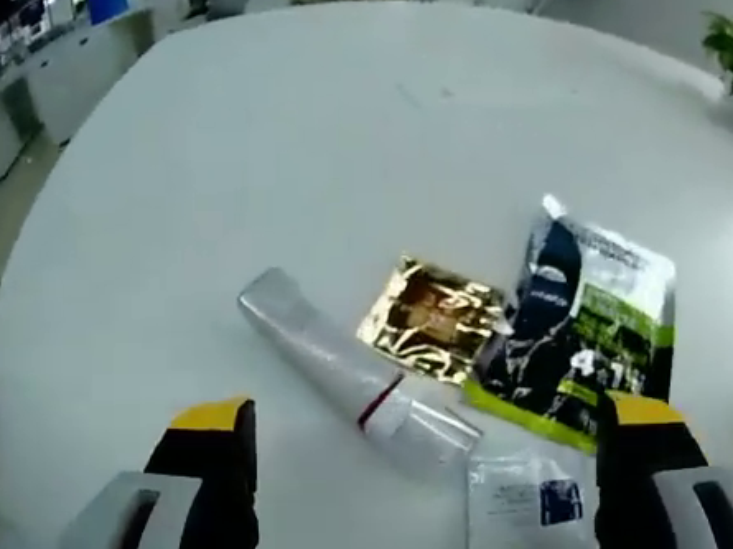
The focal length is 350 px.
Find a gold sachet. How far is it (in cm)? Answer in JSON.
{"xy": [429, 317], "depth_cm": 17.8}
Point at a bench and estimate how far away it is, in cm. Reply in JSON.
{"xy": [264, 127], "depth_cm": 28.0}
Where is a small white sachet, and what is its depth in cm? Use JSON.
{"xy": [518, 508], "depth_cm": 11.9}
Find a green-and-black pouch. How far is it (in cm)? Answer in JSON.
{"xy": [585, 325], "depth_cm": 17.9}
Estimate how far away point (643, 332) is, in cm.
17.8
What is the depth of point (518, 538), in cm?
10.9
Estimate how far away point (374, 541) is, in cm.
10.8
